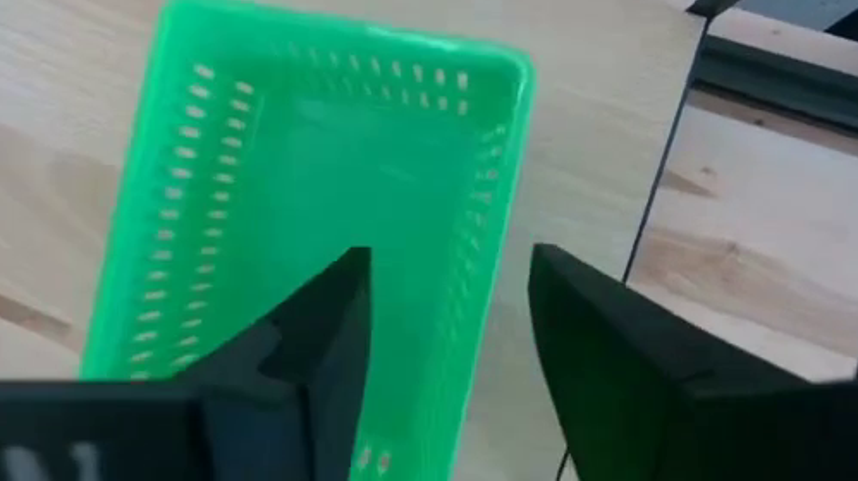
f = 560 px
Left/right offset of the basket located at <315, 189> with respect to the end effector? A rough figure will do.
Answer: 4 centimeters left
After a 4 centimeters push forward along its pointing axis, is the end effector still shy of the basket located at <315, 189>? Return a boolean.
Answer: true
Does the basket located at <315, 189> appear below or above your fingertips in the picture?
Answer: above
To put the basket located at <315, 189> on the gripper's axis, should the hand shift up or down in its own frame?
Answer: down
